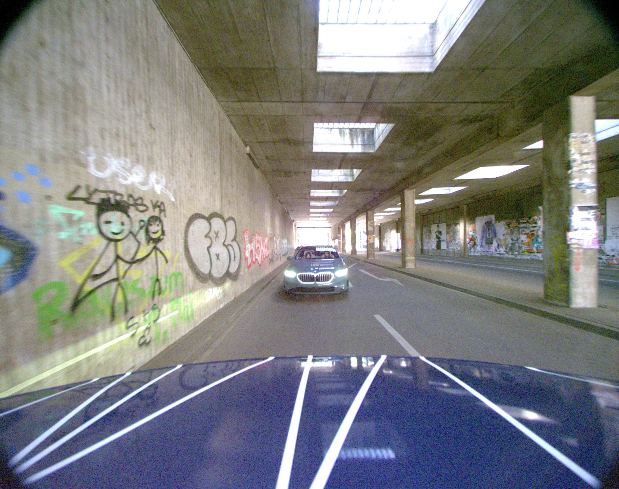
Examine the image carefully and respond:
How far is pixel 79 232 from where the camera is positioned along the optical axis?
2.01m

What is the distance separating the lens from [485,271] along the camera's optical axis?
11.4 metres

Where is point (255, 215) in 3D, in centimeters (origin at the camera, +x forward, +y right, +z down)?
(882, -224, -130)

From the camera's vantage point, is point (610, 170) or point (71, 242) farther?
point (610, 170)

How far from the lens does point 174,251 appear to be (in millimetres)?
3445

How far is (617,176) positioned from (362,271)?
11631mm

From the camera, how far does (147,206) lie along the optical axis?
2.89 m

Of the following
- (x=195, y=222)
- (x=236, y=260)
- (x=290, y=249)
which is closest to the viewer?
(x=195, y=222)

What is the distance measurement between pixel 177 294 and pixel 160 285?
1.50ft

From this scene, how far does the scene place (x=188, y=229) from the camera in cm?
383

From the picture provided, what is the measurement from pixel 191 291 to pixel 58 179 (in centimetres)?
246

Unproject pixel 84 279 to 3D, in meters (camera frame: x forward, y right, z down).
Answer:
(2.04, -2.12, 0.30)

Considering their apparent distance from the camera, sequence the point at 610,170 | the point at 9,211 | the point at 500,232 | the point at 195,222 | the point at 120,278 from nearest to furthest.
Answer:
1. the point at 9,211
2. the point at 120,278
3. the point at 195,222
4. the point at 610,170
5. the point at 500,232

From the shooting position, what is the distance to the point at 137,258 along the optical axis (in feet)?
8.83

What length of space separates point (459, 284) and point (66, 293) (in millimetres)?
9135

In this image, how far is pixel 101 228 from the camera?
2.24m

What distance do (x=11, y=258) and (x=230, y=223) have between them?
14.6ft

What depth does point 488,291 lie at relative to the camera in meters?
6.46

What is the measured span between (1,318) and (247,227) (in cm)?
616

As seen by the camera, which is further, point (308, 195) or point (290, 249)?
point (290, 249)

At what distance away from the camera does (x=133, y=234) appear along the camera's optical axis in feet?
8.64

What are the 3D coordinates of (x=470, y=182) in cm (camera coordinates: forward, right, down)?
(1220, 898, -359)

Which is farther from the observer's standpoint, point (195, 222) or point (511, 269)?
point (511, 269)
